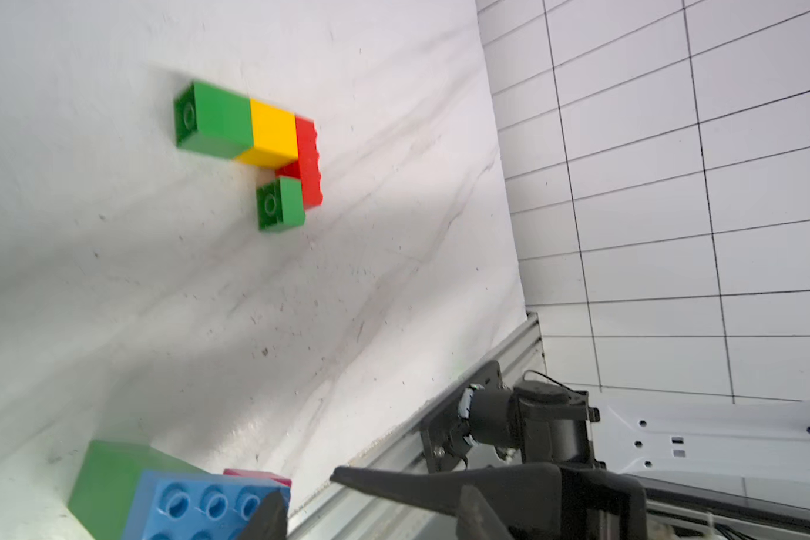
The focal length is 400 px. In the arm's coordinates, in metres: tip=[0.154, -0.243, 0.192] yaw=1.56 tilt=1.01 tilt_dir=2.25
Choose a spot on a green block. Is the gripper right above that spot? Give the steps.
Green block: at (111, 493)
Going straight down, the gripper lands at: (90, 408)
Gap right in the image: about -0.003 m
Gap up in the image: about -0.030 m
Image right, in the arm's axes = (cos(yaw), sin(yaw)) = (cos(1.56), sin(1.56)) = (0.011, 1.000)
Image up, in the arm's axes = (-sin(yaw), cos(yaw)) = (-1.000, 0.011)
Move = gap right * image right + gap up * image up = -0.003 * (0.011, 1.000) + (-0.030) * (-1.000, 0.011) = (0.030, -0.003) m
Goal = tip + move = (0.154, -0.243) + (0.030, -0.003) = (0.184, -0.246) m
Distance to move = sqrt(0.030^2 + (-0.003)^2) = 0.030 m
Lined up (within 0.02 m)? 0.030 >= 0.02, so no
